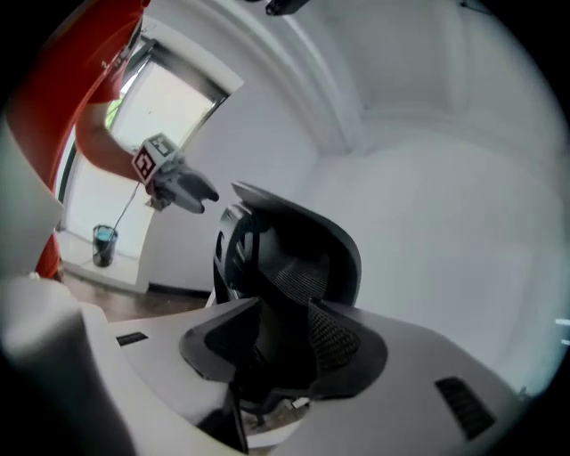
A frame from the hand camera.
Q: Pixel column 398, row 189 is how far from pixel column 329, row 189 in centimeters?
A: 62.8 centimetres
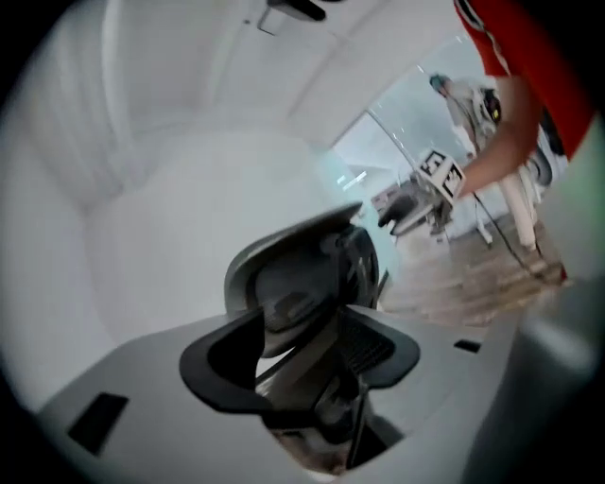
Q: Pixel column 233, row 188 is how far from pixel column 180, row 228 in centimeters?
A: 59.2 centimetres
